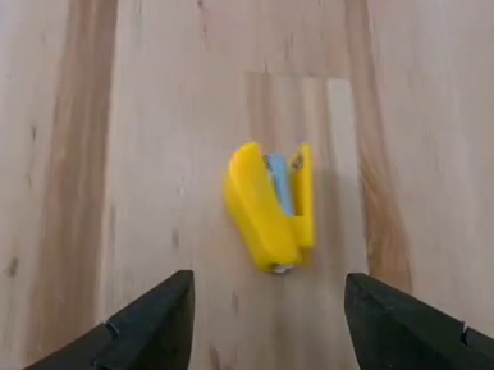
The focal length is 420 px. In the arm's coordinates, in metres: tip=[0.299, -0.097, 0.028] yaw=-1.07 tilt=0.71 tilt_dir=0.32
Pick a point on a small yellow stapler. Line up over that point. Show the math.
Small yellow stapler: at (270, 209)
Spot straight below the gripper: (253, 314)
Offset right in the picture ≈ 0.002 m
Offset up in the picture ≈ 0.029 m
Picture right, in the arm's axes = (cos(yaw), sin(yaw)) = (cos(-1.07), sin(-1.07)) = (0.480, -0.877)
Picture up, in the arm's axes = (-sin(yaw), cos(yaw)) = (0.877, 0.480)
Move = offset right × picture right + offset up × picture up = 0.002 × (0.480, -0.877) + 0.029 × (0.877, 0.480) = (0.026, 0.012) m
Goal = tip + move = (0.299, -0.097) + (0.026, 0.012) = (0.325, -0.085) m
Distance to move = √(0.026² + 0.012²) = 0.029 m
Already lined up (within 0.02 m)? 0.029 ≥ 0.02, so no
